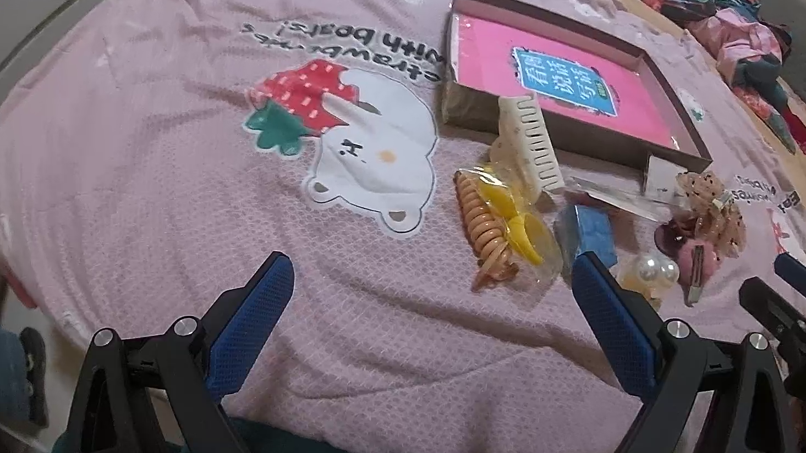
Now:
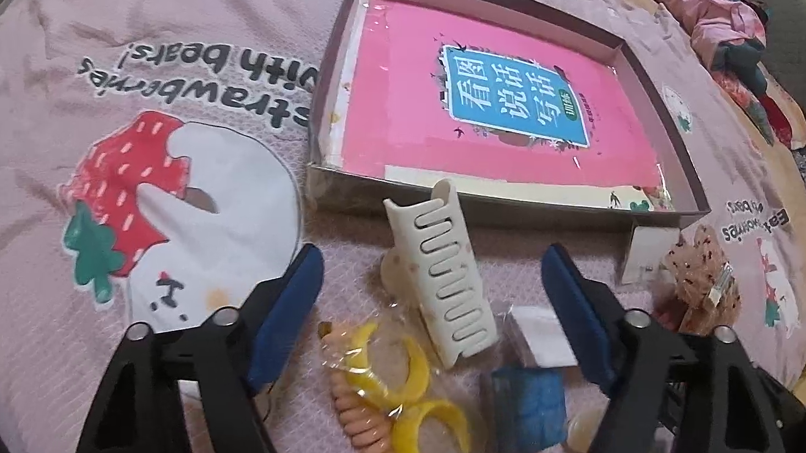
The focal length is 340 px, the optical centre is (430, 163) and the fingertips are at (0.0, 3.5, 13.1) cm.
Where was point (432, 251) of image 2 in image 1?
[527, 122]
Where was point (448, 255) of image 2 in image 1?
[536, 126]
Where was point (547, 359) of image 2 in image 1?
[596, 197]
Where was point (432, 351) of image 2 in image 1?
[525, 190]
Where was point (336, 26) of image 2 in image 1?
[445, 27]
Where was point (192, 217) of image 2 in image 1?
[365, 114]
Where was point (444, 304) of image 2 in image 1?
[534, 154]
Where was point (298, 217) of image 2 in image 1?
[434, 127]
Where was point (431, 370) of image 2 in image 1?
[524, 201]
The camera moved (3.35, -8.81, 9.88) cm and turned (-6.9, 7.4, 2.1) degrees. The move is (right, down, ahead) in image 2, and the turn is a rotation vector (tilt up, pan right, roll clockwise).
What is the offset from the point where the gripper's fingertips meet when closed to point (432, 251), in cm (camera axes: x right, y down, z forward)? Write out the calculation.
In image 1: (527, 122)
Lens distortion: small
Corrected for the turn = (527, 122) rotated by (6.9, -7.4, -2.1) degrees = (480, 79)
Shift in y = 79 - 251 = -172 px
Pixels from centre = 79 - 163 = -84 px
Depth = (focal length · move down - pixels from centre · move ahead) / shift = (340 · (-8.81) - (-84) · 9.88) / (-172) = (-2995.4 - (-829.92)) / (-172) = -2165.48 / (-172) = 12.6 cm
Right of the camera = (x - centre x) · depth / focal length = (432 - 430) · 12.6 / 340 = 0.1 cm
Down from the camera = (y - centre y) · depth / focal length = (251 - 163) · 12.6 / 340 = 3.3 cm
Offset = (right, down, depth) - fingertips = (0.1, 3.3, 12.6) - (0.0, 3.5, 13.1) = (0.1, -0.2, -0.5) cm
Between the fingers? yes
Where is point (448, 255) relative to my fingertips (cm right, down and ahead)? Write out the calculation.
In image 1: (536, 126)
Lens distortion: small
Corrected for the turn = (536, 126) rotated by (6.9, -7.4, -2.1) degrees = (489, 83)
Shift in y = 83 - 255 = -172 px
Pixels from centre = 83 - 163 = -80 px
Depth = (focal length · move down - pixels from centre · move ahead) / shift = (340 · (-8.81) - (-80) · 9.88) / (-172) = (-2995.4 - (-790.4)) / (-172) = -2205 / (-172) = 12.8 cm
Right of the camera = (x - centre x) · depth / focal length = (448 - 430) · 12.8 / 340 = 0.7 cm
Down from the camera = (y - centre y) · depth / focal length = (255 - 163) · 12.8 / 340 = 3.5 cm
Offset = (right, down, depth) - fingertips = (0.7, 3.5, 12.8) - (0.0, 3.5, 13.1) = (0.7, 0.0, -0.3) cm
Between the fingers? yes
